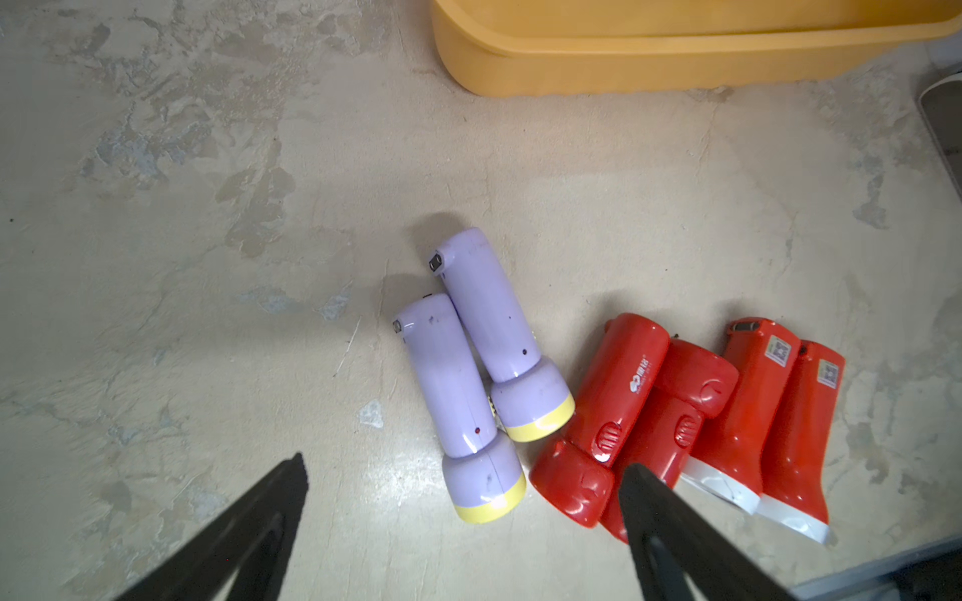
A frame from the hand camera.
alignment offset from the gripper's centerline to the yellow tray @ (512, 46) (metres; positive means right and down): +0.022, -0.113
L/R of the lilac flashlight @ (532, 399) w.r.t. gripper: right
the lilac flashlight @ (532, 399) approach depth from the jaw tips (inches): 3.2
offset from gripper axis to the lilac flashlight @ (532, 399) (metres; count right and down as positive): +0.037, +0.048
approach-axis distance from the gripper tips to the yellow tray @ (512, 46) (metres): 0.131
